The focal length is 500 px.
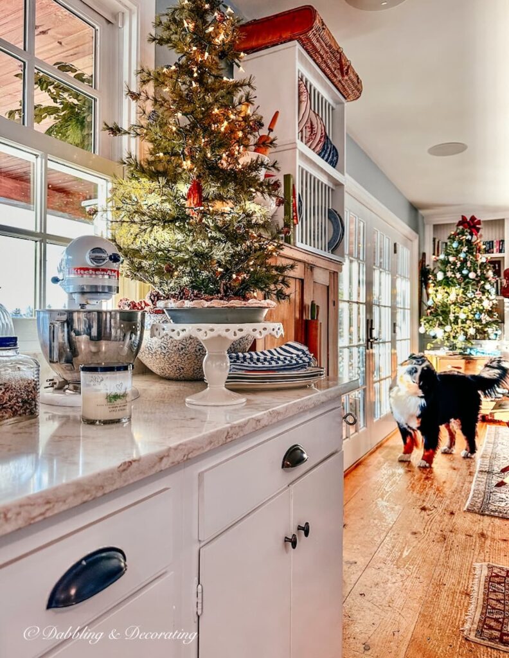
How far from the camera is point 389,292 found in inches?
196

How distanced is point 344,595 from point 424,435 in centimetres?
204

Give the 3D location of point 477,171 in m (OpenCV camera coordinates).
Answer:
(2.05, -1.45, 4.58)

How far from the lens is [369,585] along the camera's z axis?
2.07 meters

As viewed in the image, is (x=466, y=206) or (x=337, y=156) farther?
(x=466, y=206)

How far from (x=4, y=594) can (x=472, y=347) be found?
19.3 ft

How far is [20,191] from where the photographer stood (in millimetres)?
1297

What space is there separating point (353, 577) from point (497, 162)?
374cm

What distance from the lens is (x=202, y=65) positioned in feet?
4.39

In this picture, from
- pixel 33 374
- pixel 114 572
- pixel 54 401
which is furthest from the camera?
pixel 54 401

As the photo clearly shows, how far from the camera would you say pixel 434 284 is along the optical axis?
5.96m

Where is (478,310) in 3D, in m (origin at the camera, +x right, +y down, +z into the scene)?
(2.56, -0.22, 5.71)

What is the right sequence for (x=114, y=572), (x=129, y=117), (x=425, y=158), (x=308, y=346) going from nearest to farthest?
1. (x=114, y=572)
2. (x=129, y=117)
3. (x=308, y=346)
4. (x=425, y=158)

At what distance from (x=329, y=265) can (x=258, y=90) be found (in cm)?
82

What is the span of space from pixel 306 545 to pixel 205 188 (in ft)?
3.10

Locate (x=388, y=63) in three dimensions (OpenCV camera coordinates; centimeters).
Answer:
(73, -145, 273)

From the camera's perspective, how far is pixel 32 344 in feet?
4.17

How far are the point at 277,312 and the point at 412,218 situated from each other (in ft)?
14.7

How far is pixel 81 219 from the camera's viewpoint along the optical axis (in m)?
1.48

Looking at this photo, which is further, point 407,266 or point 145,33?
point 407,266

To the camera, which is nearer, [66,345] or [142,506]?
[142,506]

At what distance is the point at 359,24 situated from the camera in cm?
236

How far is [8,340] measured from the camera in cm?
83
